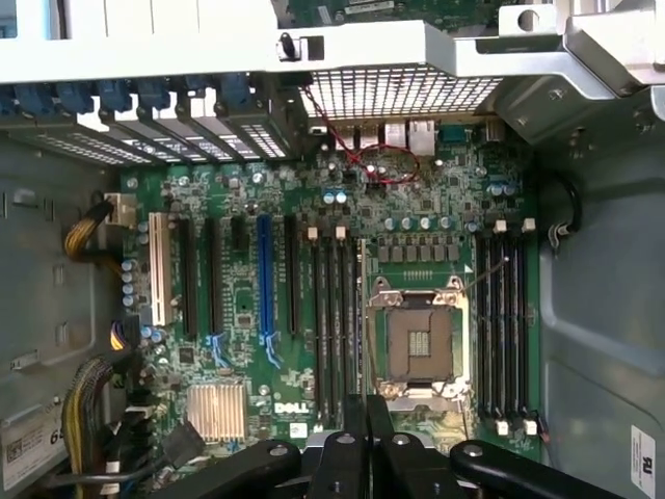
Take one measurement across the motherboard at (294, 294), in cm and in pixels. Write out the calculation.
Actual size ≈ 31.3 cm
Edge pixels: (124, 298), (537, 289)
Apparent size = sqrt((537 - 124)^2 + (298 - 289)^2) = 413 px
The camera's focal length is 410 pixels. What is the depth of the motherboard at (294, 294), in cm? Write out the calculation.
Depth = focal length * actual size / apparent size = 410 * 31.3 / 413 = 31.1 cm
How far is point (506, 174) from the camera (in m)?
0.304
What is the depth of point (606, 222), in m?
0.228
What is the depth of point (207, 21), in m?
0.331
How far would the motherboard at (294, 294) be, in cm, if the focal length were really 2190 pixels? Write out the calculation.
Depth = focal length * actual size / apparent size = 2190 * 31.3 / 413 = 166.0 cm
